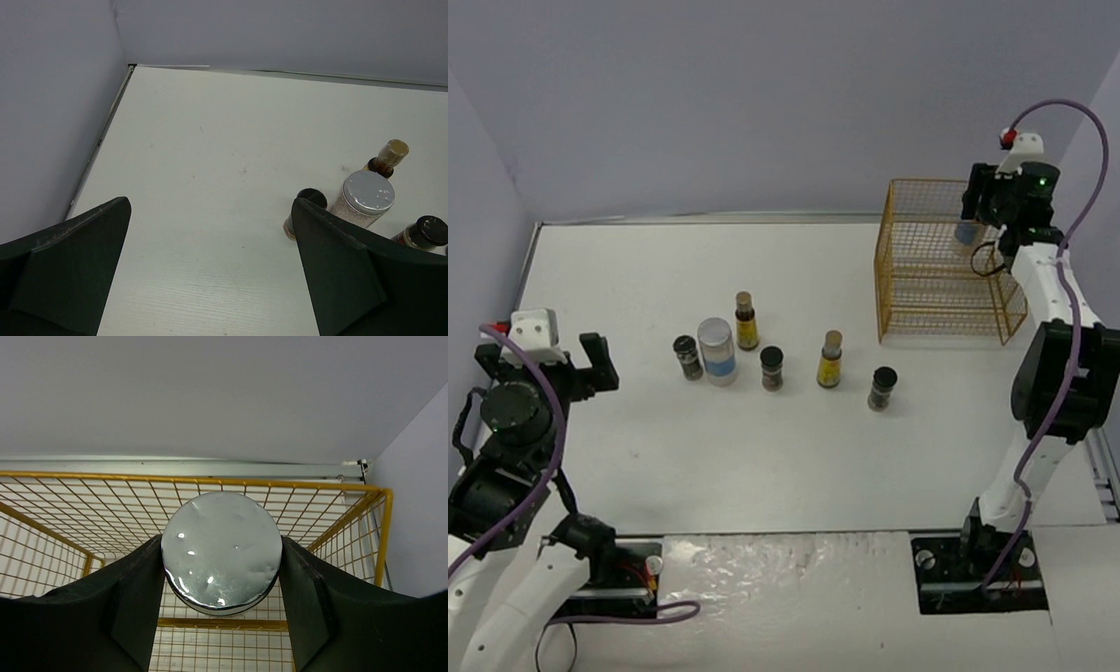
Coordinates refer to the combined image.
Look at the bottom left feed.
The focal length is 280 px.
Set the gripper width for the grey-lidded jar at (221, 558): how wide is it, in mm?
approximately 54mm
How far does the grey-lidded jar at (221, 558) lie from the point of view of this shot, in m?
approximately 0.124m
